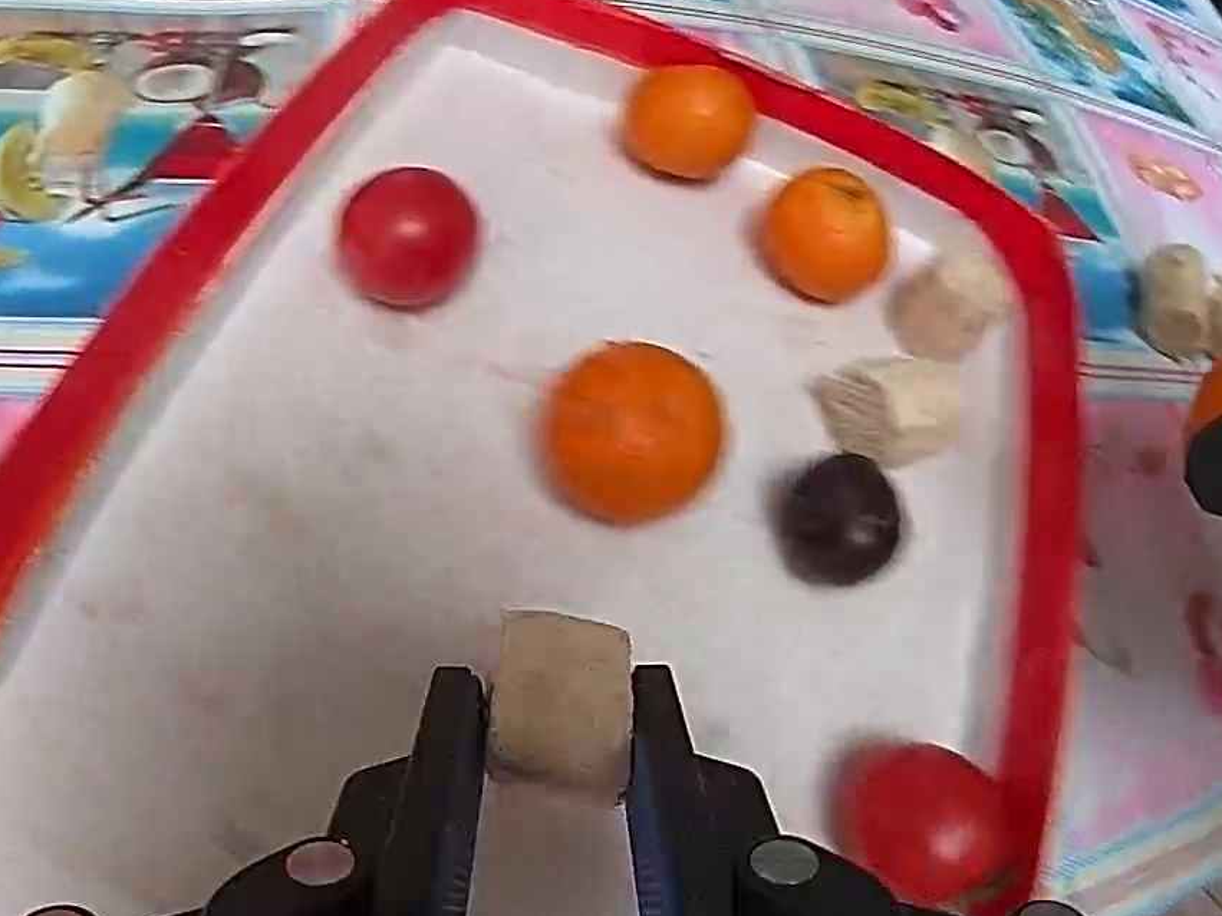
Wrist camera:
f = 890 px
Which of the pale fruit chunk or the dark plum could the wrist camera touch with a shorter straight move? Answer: The pale fruit chunk.
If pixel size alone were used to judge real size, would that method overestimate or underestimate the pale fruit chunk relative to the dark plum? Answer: Overestimate.
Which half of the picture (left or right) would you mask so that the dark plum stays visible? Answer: Left.
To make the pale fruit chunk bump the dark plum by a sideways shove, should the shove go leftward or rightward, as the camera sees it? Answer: Rightward.
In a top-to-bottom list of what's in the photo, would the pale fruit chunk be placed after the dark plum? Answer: Yes.
